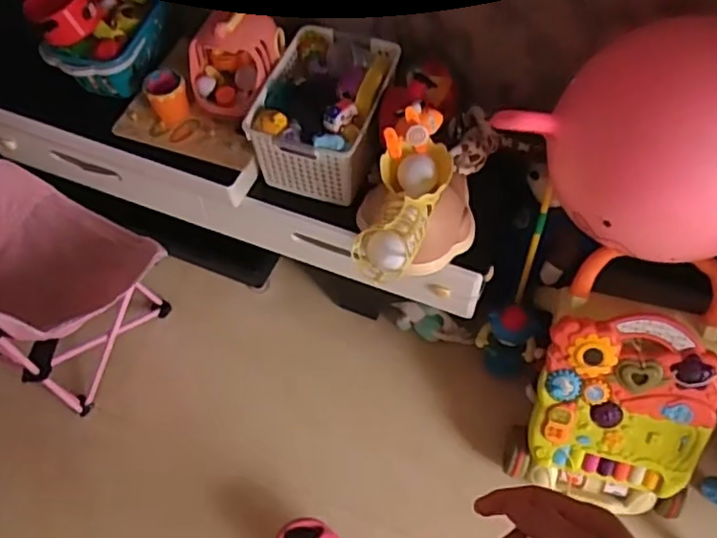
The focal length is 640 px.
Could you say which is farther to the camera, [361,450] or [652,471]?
[361,450]

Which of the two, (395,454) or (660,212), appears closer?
(660,212)

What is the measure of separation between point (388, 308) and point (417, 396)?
22.3 centimetres

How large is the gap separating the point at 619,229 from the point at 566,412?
15.89 inches

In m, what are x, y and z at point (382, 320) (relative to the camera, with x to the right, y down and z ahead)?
(0.058, 0.125, 1.566)

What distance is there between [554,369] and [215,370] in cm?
83.2

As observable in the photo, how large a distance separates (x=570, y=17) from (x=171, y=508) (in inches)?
54.21

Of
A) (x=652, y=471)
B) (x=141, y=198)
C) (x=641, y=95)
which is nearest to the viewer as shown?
(x=641, y=95)

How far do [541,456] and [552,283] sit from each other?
1.217 ft

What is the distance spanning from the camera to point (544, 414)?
1240 mm

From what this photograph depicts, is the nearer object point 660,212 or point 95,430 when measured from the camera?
point 660,212

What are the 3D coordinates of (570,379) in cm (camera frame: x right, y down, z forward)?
(39.8, 20.8, 120.6)

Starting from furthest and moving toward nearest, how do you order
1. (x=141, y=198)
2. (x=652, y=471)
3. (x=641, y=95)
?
(x=141, y=198)
(x=652, y=471)
(x=641, y=95)

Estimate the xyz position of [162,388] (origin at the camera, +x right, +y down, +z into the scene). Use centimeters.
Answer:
(-48.1, 29.2, 156.8)

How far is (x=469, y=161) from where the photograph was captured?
1.218m

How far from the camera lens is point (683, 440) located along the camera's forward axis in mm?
1197

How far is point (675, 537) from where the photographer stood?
52.43 inches

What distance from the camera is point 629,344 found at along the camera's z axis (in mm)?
1171

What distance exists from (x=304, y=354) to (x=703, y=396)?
2.905ft

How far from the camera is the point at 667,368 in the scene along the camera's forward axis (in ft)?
3.817

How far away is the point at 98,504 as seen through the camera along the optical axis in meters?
1.473

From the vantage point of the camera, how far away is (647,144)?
3.167 ft

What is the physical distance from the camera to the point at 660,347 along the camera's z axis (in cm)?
116.2
